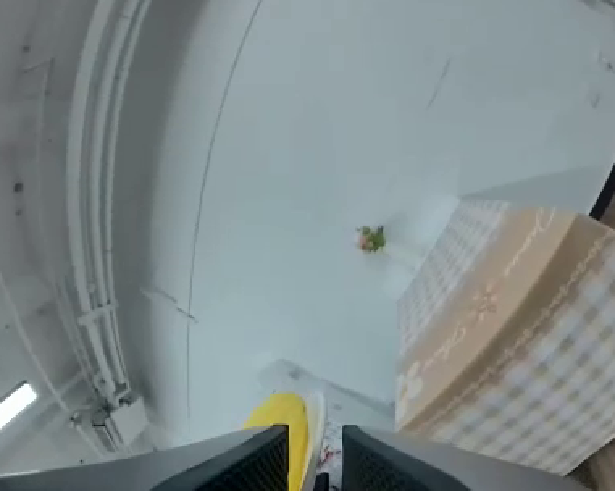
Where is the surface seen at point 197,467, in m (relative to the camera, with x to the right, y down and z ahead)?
(-0.035, 0.065, 0.051)

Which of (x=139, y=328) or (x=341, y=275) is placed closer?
(x=341, y=275)

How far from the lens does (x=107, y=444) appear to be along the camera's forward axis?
188.0cm

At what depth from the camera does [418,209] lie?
3.501 feet

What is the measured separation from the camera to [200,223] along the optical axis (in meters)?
1.51

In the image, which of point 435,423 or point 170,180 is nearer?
point 435,423

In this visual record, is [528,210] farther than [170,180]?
No

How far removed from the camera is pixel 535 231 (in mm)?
367

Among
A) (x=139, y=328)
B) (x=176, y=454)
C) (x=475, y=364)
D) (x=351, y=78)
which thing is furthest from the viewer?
(x=139, y=328)

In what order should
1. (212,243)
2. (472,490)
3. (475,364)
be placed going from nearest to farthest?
(472,490) < (475,364) < (212,243)

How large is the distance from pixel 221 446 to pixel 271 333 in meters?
1.57

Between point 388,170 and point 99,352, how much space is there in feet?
8.65

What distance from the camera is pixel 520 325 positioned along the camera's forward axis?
0.33 metres

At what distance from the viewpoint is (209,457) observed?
0.06 metres

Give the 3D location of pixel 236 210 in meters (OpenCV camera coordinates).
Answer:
(-0.403, -0.205, 1.399)

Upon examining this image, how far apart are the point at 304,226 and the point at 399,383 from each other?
0.89 metres

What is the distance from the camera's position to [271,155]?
4.114 feet

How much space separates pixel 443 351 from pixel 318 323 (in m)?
0.97

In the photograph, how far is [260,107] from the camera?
47.77 inches

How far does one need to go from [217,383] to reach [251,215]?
1.57 metres

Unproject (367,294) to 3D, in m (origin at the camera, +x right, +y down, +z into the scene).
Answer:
(0.320, 0.257, 1.262)

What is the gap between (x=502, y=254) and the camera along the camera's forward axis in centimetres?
44.9

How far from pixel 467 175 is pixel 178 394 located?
3.15 meters
